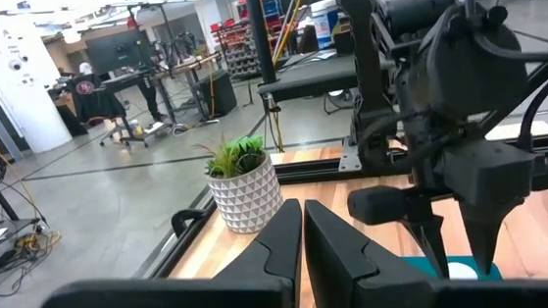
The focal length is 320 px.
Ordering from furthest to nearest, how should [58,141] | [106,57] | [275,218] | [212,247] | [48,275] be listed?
[58,141] → [106,57] → [48,275] → [212,247] → [275,218]

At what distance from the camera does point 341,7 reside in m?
0.515

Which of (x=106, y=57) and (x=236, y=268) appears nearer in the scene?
(x=236, y=268)

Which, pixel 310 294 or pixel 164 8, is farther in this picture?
pixel 164 8

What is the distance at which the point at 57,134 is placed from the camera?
446.5 cm

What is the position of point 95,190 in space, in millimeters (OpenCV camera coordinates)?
(-1783, 367, 3140)

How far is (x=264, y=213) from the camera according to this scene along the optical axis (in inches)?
23.97

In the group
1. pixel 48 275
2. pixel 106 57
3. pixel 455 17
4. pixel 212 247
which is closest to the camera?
pixel 455 17

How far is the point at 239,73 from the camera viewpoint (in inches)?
174.53

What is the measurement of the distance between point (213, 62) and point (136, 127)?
4.336 ft

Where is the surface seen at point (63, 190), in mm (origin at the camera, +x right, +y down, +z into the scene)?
(-2259, 393, 3358)

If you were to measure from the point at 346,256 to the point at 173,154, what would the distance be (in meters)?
3.663

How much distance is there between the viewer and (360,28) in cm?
53.0

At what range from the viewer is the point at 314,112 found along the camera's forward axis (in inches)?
143.63

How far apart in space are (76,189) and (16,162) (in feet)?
5.791

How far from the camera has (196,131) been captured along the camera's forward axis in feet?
13.508

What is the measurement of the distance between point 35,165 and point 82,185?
1.461m

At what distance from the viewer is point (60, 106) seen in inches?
175.43

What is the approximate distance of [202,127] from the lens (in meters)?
4.182

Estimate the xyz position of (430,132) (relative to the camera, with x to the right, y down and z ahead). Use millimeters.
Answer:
(141, -19, 284)

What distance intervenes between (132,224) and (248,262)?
2.589 metres

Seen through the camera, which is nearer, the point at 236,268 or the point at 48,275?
the point at 236,268

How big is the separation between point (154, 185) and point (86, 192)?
80.3 centimetres
